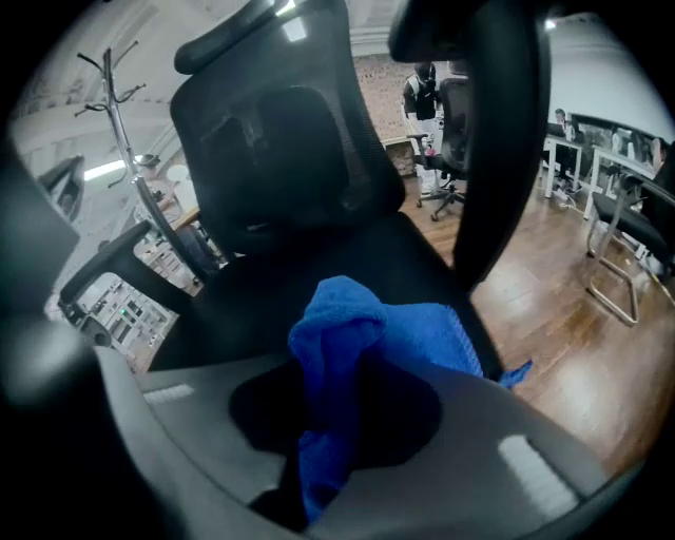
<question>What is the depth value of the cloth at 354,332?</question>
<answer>8.4cm</answer>
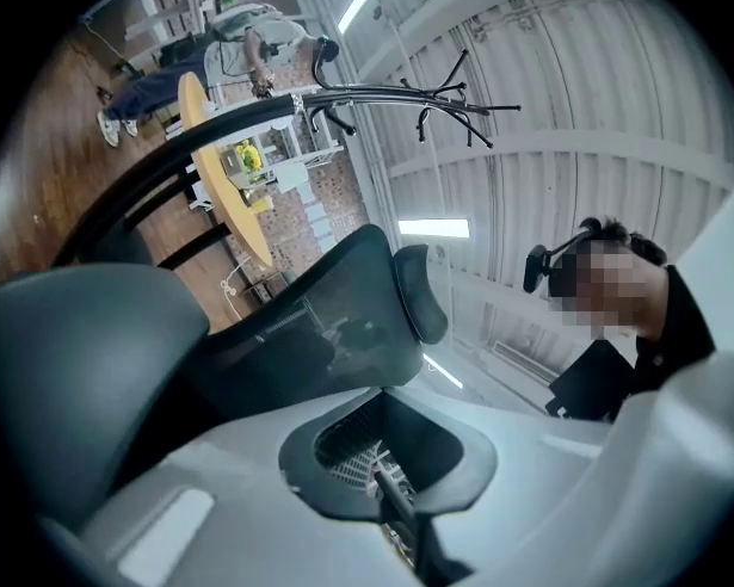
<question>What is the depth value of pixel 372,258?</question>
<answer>44.4cm</answer>
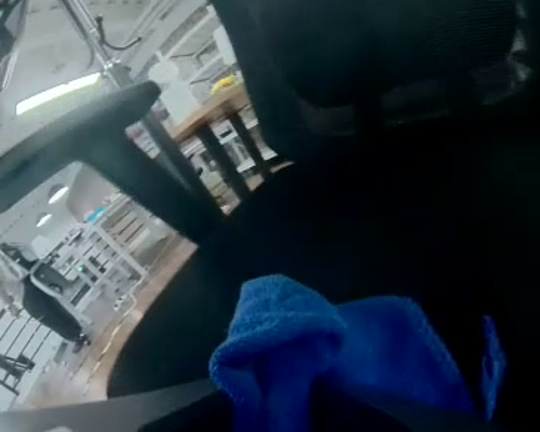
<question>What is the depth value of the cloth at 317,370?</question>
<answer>7.5cm</answer>
